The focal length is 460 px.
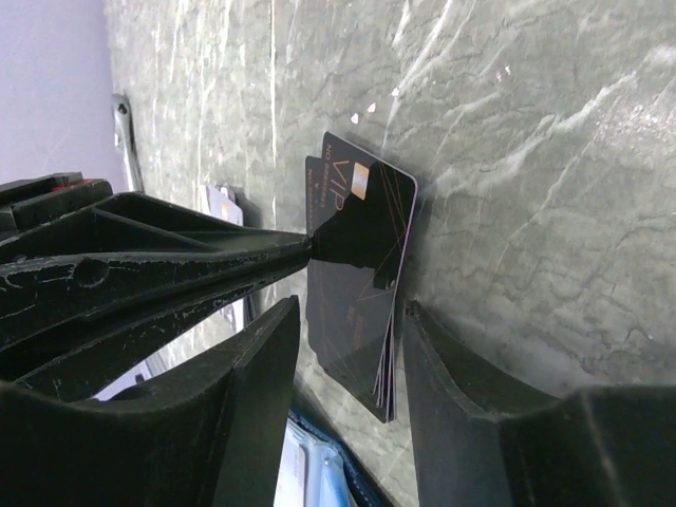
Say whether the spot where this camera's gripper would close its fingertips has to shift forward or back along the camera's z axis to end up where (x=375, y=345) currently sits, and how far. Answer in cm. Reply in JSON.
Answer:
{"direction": "forward", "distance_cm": 2.1}

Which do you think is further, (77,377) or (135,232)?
(135,232)

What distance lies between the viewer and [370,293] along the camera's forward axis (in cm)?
16.6

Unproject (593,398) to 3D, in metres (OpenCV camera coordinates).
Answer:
(0.018, 0.010, 0.031)

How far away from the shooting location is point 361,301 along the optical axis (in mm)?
172

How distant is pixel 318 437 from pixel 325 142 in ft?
0.448

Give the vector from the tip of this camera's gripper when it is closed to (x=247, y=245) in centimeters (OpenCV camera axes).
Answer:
(-3.8, -2.1, 2.8)

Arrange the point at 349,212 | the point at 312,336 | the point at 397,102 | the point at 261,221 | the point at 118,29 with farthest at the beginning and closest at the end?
the point at 118,29, the point at 261,221, the point at 312,336, the point at 349,212, the point at 397,102

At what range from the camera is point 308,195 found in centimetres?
19.4

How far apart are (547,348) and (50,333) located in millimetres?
138

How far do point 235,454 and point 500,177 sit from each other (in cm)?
8.7

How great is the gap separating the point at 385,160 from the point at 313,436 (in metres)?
0.137

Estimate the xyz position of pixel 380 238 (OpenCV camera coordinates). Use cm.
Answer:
(1.5, -0.5, 15.4)

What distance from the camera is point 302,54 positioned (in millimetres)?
188

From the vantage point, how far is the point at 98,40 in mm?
622

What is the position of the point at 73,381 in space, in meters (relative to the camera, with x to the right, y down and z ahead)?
(-0.078, 0.038, 0.140)

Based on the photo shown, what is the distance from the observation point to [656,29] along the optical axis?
79mm

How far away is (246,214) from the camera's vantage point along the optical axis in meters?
0.271

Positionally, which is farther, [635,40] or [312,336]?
[312,336]

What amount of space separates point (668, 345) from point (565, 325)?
0.022 m

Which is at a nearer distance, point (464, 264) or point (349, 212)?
point (464, 264)

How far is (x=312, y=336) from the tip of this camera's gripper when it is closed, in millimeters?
70

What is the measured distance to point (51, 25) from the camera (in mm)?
593

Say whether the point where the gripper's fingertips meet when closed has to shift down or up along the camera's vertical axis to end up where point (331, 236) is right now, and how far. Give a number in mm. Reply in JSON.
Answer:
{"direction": "up", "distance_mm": 25}

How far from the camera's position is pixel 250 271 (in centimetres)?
17.4

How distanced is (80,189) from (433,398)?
0.163 metres

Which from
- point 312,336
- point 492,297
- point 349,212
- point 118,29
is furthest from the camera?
point 118,29
